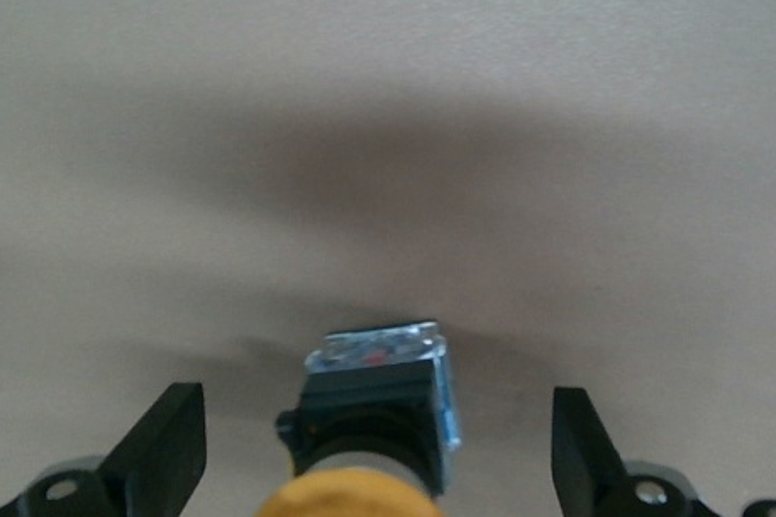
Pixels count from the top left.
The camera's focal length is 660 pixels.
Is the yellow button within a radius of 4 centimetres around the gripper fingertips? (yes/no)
No
